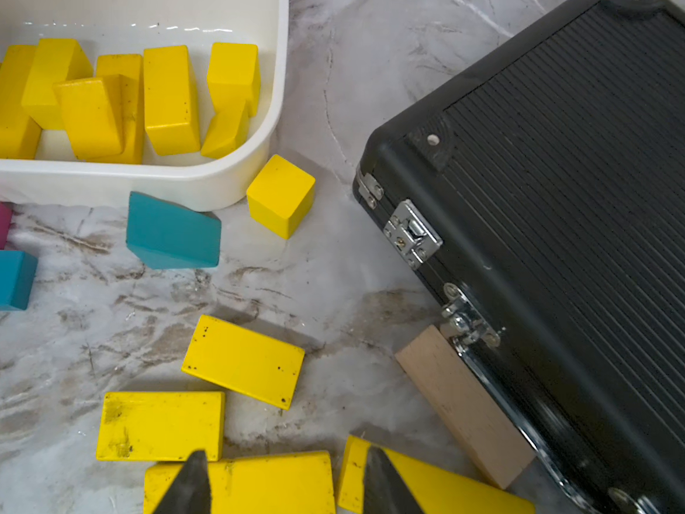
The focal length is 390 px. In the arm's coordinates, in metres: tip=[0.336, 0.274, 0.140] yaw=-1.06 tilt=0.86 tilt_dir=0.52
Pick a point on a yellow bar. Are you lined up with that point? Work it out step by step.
Yellow bar: at (270, 493)
Where the gripper would land if it went straight down: (293, 446)
Gap right in the image ≈ -0.012 m
Gap up in the image ≈ -0.019 m
Image right, in the arm's axes = (cos(yaw), sin(yaw)) = (cos(-1.06), sin(-1.06)) = (0.489, -0.872)
Image up, in the arm's axes = (-sin(yaw), cos(yaw)) = (0.872, 0.489)
Move = gap right × image right + gap up × image up = -0.012 × (0.489, -0.872) + (-0.019) × (0.872, 0.489) = (-0.022, 0.001) m
Goal = tip + move = (0.336, 0.274) + (-0.022, 0.001) = (0.314, 0.275) m
Distance to move = √((-0.022)² + 0.001²) = 0.022 m
Lined up (within 0.02 m)? 0.022 ≥ 0.02, so no
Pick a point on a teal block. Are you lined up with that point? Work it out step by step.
Teal block: at (173, 237)
Where the gripper would land if it went straight down: (293, 446)
Gap right in the image ≈ -0.067 m
Gap up in the image ≈ 0.099 m
Image right, in the arm's axes = (cos(yaw), sin(yaw)) = (cos(-1.06), sin(-1.06)) = (0.489, -0.872)
Image up, in the arm's axes = (-sin(yaw), cos(yaw)) = (0.872, 0.489)
Move = gap right × image right + gap up × image up = -0.067 × (0.489, -0.872) + 0.099 × (0.872, 0.489) = (0.054, 0.107) m
Goal = tip + move = (0.336, 0.274) + (0.054, 0.107) = (0.390, 0.381) m
Distance to move = √(0.054² + 0.107²) = 0.120 m
Lined up (within 0.02 m)? 0.120 ≥ 0.02, so no
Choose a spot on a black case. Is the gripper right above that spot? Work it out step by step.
Black case: at (613, 196)
Where the gripper would land if it went straight down: (293, 446)
Gap right in the image ≈ 0.152 m
Gap up in the image ≈ 0.104 m
Image right, in the arm's axes = (cos(yaw), sin(yaw)) = (cos(-1.06), sin(-1.06)) = (0.489, -0.872)
Image up, in the arm's axes = (-sin(yaw), cos(yaw)) = (0.872, 0.489)
Move = gap right × image right + gap up × image up = 0.152 × (0.489, -0.872) + 0.104 × (0.872, 0.489) = (0.165, -0.082) m
Goal = tip + move = (0.336, 0.274) + (0.165, -0.082) = (0.501, 0.192) m
Distance to move = √(0.165² + (-0.082)²) = 0.184 m
Lined up (within 0.02 m)? 0.184 ≥ 0.02, so no
